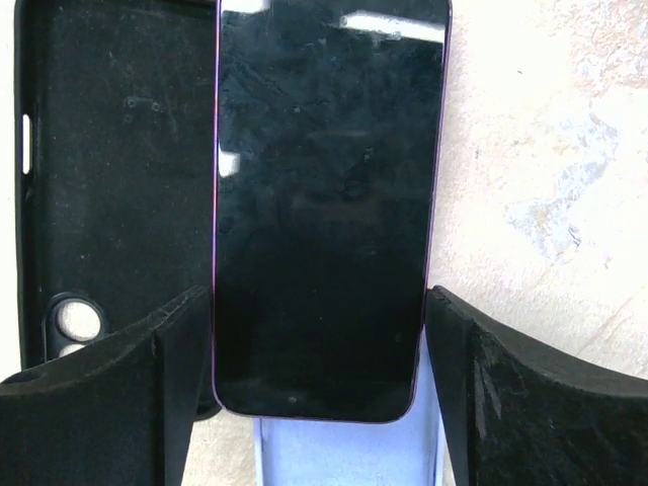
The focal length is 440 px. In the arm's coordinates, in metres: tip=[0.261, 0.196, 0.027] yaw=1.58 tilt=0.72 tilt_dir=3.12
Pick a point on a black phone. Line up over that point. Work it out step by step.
Black phone: at (331, 71)
Going straight down, the gripper lands at: (318, 295)
Gap right in the picture ≈ 0.005 m
Gap up in the picture ≈ 0.070 m
Picture right, in the arm's axes = (cos(yaw), sin(yaw)) = (cos(1.58), sin(1.58)) = (-0.009, 1.000)
Picture up, in the arm's axes = (-sin(yaw), cos(yaw)) = (-1.000, -0.009)
Move = gap right · picture right + gap up · picture up = 0.005 · (-0.009, 1.000) + 0.070 · (-1.000, -0.009) = (-0.070, 0.004) m
Goal = tip + move = (0.261, 0.196) + (-0.070, 0.004) = (0.191, 0.200) m
Length of the move = √((-0.070)² + 0.004²) = 0.070 m
Lined up already (within 0.02 m)? 0.070 ≥ 0.02, so no
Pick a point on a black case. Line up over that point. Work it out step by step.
Black case: at (116, 56)
Going straight down, the gripper lands at: (318, 295)
Gap right in the picture ≈ -0.067 m
Gap up in the picture ≈ 0.080 m
Picture right, in the arm's axes = (cos(yaw), sin(yaw)) = (cos(1.58), sin(1.58)) = (-0.009, 1.000)
Picture up, in the arm's axes = (-sin(yaw), cos(yaw)) = (-1.000, -0.009)
Move = gap right · picture right + gap up · picture up = -0.067 · (-0.009, 1.000) + 0.080 · (-1.000, -0.009) = (-0.079, -0.068) m
Goal = tip + move = (0.261, 0.196) + (-0.079, -0.068) = (0.182, 0.128) m
Length of the move = √((-0.079)² + (-0.068)²) = 0.104 m
Lined up already (within 0.02 m)? 0.104 ≥ 0.02, so no
